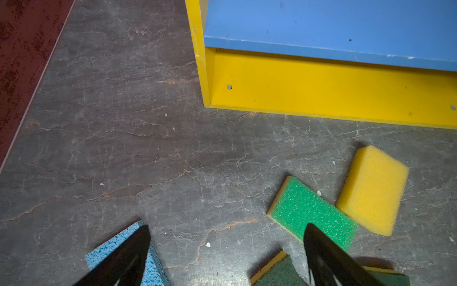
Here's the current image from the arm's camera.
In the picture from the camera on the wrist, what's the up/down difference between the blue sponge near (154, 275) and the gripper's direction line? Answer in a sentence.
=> Seen from the wrist camera, the blue sponge near (154, 275) sits off the gripper axis vertically, at 15.7 cm down.
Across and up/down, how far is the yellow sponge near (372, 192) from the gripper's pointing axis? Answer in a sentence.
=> The alignment correction needed for the yellow sponge near (372, 192) in gripper coordinates is 22.0 cm right and 8.5 cm down.
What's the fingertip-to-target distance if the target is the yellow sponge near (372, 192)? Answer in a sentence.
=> The straight-line distance between the gripper tips and the yellow sponge near (372, 192) is 26.6 cm.
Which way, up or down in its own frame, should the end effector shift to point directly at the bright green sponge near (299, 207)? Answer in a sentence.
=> In the gripper's frame, the vertical direction toward the bright green sponge near (299, 207) is down.
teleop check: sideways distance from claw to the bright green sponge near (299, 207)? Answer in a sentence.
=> The lateral offset of the bright green sponge near (299, 207) from the gripper fingertips is 10.7 cm right.
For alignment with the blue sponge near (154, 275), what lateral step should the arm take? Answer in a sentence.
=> Centering the tool tip on the blue sponge near (154, 275) calls for a sideways translation of 9.6 cm left.
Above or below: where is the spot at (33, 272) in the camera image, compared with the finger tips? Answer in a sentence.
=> In the camera image, the spot at (33, 272) is below the finger tips.
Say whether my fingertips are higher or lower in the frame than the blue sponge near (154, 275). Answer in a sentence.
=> The fingertips are higher in the frame.
